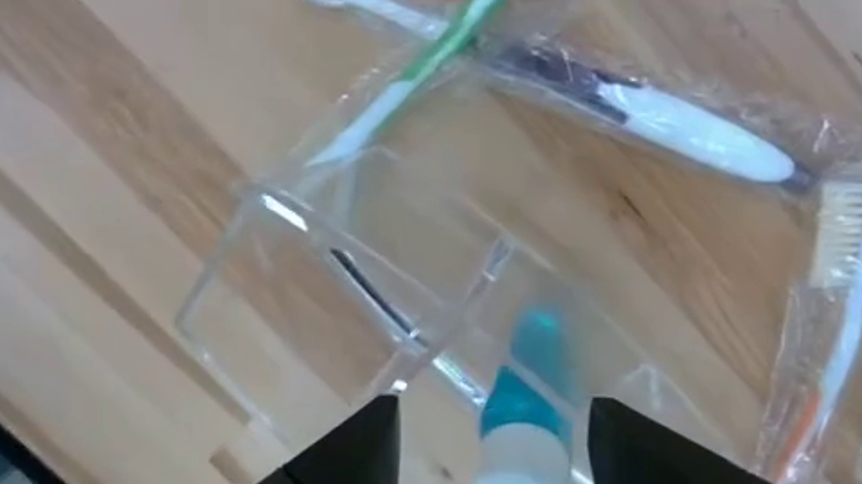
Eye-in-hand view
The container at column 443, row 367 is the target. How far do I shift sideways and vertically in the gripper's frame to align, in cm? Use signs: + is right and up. -0.9, -4.3
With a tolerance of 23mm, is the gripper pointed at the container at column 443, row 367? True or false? false
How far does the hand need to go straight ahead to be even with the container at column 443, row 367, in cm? 11.6
